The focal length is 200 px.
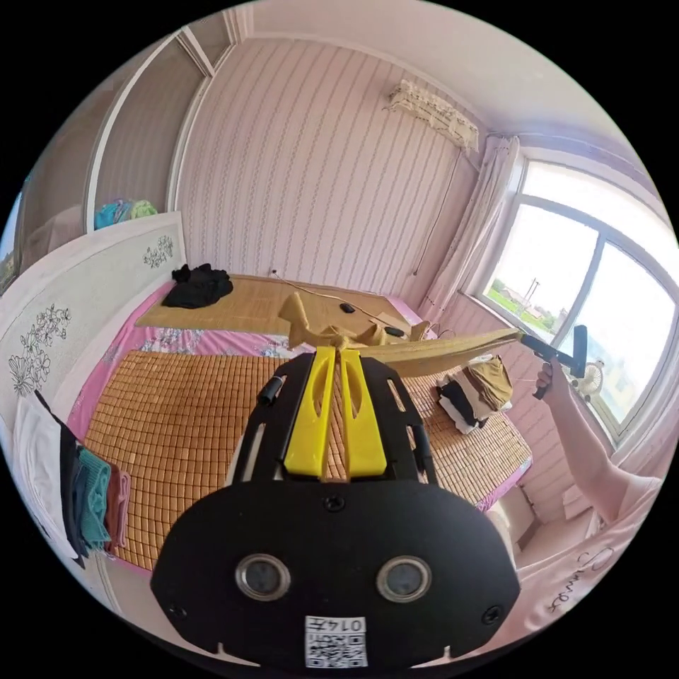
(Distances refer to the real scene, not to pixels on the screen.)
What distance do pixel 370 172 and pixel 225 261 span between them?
1.518 metres

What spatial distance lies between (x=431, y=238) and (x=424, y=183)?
601 mm

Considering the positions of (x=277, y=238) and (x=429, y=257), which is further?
(x=429, y=257)

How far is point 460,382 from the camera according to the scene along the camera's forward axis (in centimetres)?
81.5

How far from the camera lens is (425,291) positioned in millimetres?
2302

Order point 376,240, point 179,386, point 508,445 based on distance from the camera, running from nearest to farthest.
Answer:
point 179,386 → point 508,445 → point 376,240

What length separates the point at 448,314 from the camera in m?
2.124

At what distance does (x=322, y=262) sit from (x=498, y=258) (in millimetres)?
1881

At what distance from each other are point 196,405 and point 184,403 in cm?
4.9

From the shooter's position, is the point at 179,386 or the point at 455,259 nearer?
the point at 179,386

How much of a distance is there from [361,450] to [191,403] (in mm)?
753

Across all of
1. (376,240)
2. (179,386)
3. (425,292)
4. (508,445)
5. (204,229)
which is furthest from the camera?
(425,292)

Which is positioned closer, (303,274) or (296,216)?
(296,216)

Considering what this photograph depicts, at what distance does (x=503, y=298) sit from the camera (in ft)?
5.464

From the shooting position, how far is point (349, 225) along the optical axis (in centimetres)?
164.3

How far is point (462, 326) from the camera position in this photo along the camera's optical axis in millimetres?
1947

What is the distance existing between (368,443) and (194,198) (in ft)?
6.758

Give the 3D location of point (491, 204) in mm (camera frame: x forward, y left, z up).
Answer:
(1357, -1517, 1437)

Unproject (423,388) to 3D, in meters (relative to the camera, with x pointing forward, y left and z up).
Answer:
(1.009, -0.436, -0.230)

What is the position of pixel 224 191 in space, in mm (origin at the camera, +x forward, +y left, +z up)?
(1168, 972, 1272)

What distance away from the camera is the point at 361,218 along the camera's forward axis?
162.3cm

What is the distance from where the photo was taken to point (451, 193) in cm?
156.4

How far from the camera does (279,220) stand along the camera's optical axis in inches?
57.83
